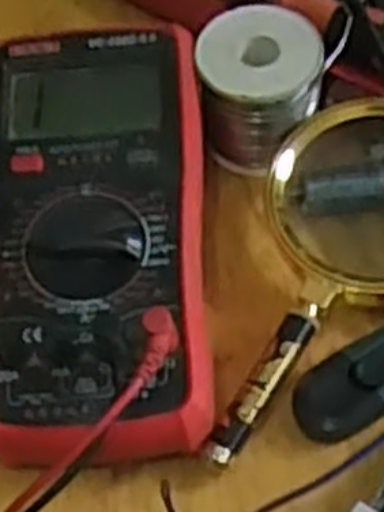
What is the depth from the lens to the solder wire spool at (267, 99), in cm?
45.2
